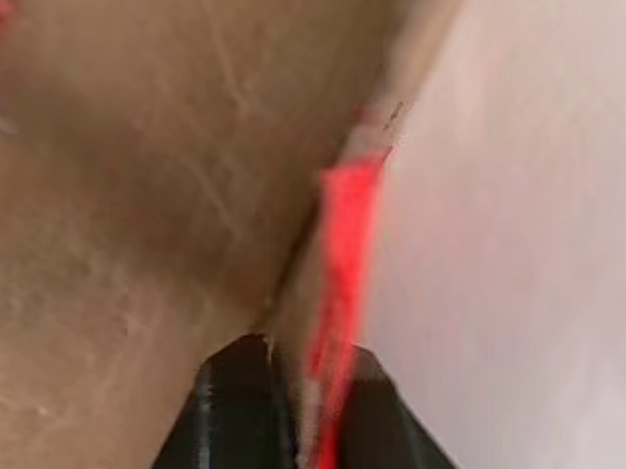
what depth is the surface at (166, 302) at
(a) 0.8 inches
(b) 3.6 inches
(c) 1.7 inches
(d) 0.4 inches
(b) 3.6 inches
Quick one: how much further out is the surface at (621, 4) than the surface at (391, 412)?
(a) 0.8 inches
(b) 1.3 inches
(b) 1.3 inches
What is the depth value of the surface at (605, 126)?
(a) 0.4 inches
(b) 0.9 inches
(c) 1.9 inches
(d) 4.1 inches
(d) 4.1 inches
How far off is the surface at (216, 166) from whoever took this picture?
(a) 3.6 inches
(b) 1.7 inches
(a) 3.6 inches
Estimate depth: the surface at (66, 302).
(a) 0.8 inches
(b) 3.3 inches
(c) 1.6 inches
(b) 3.3 inches
